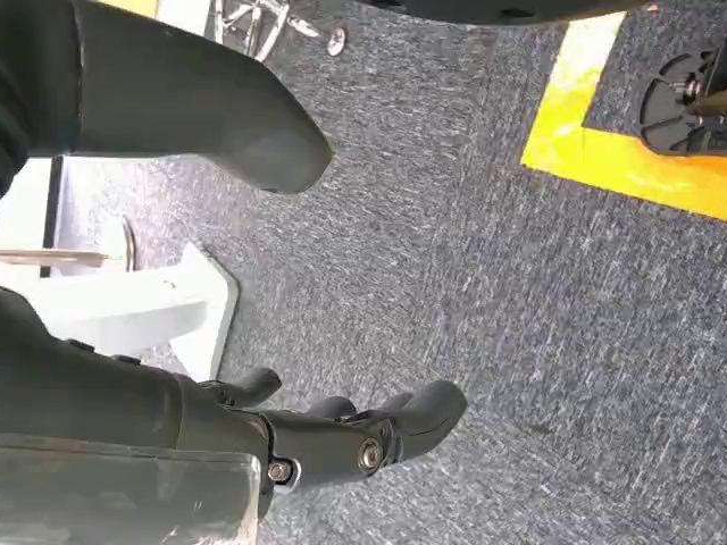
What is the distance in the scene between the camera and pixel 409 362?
70.0cm

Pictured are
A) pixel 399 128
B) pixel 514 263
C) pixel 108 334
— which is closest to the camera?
pixel 514 263

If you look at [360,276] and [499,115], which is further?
[360,276]

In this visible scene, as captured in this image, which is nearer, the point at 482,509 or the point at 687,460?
the point at 687,460

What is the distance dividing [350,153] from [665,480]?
1.909 feet

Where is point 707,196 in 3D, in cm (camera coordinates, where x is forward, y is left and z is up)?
(45.6, -30.6, 6.7)

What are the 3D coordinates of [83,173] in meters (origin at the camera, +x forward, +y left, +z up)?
(1.823, 1.080, 0.384)

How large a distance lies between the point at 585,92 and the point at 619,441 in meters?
0.360

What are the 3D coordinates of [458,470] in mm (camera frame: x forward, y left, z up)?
(642, -122, -257)

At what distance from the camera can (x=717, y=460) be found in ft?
1.476

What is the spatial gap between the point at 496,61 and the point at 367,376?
1.538 ft

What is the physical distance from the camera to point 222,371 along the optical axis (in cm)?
108.1

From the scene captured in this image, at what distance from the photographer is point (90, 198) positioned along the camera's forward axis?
5.786 feet

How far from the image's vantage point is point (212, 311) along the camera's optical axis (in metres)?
1.047

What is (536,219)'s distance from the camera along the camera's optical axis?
56.8 centimetres

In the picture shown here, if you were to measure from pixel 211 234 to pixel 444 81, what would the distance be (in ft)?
2.183

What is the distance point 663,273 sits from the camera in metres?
0.480

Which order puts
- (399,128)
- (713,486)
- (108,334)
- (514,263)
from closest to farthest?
(713,486) < (514,263) < (399,128) < (108,334)

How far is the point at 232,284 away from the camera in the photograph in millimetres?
1031

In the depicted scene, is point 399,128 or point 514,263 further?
point 399,128

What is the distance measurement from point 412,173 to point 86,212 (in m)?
1.573

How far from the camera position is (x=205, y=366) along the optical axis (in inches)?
42.39

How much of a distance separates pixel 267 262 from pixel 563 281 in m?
0.573
